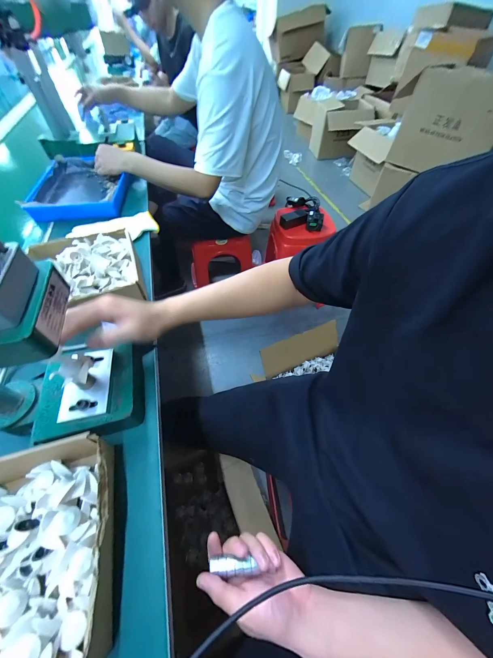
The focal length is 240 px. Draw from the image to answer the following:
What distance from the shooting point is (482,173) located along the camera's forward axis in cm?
19.2

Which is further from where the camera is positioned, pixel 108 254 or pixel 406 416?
pixel 108 254

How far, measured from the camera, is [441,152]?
122.5 centimetres

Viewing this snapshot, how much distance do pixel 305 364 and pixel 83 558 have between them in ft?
3.18

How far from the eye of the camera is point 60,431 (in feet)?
1.00

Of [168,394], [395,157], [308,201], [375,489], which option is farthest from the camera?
[395,157]

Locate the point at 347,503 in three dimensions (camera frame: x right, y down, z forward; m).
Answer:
(0.152, 0.261, 0.355)

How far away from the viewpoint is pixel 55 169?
0.78 metres

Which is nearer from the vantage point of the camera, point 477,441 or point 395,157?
point 477,441

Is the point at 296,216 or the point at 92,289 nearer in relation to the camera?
the point at 92,289

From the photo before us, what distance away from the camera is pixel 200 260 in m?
1.20

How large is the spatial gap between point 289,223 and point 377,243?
35.03 inches

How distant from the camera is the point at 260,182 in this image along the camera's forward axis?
2.926 ft

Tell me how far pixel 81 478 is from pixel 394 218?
450 millimetres

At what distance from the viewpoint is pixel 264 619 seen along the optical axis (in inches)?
10.16

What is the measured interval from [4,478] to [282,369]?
2.983 ft

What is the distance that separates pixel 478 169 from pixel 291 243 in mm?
959

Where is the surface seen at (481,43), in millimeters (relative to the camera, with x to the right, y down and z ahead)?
(1423, -1726, 1432)

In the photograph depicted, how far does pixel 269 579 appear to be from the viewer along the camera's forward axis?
0.991ft

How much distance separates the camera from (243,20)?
0.55 m

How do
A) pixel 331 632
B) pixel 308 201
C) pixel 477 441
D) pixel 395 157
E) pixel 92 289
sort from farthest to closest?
pixel 395 157 → pixel 308 201 → pixel 92 289 → pixel 331 632 → pixel 477 441

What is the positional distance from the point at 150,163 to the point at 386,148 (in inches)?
78.54

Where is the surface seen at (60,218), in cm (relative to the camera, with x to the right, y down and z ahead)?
(-50.4, -29.7, 64.0)
